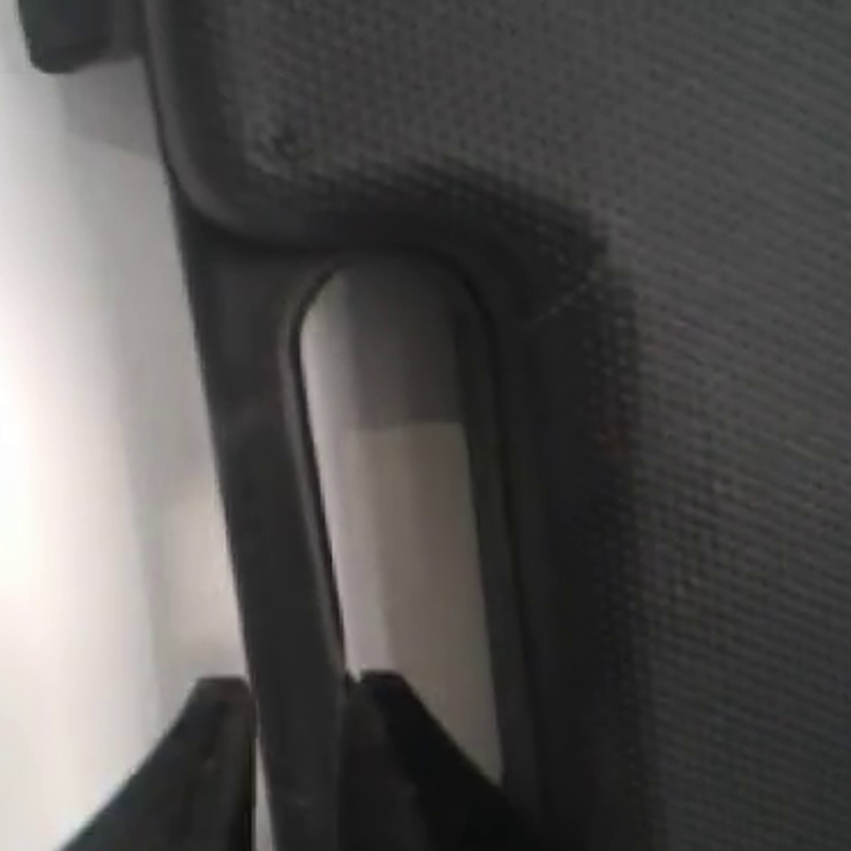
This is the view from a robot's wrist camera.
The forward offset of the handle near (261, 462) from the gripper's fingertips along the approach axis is 1.2 inches.
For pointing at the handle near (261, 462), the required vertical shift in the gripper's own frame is up.
